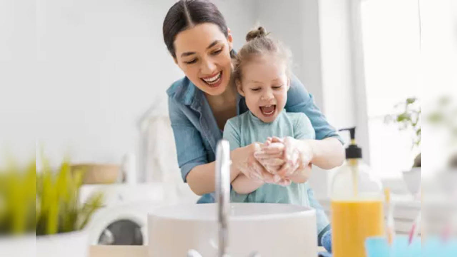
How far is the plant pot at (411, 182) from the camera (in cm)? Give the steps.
Endpoints: (413, 167), (413, 194)
Real span ≈ 7.4 cm
Apparent span = 194 - 167 = 27 px
Focal length ≈ 410 px
Depth = focal length × real span / apparent span = 410 × 7.4 / 27 = 112.4 cm
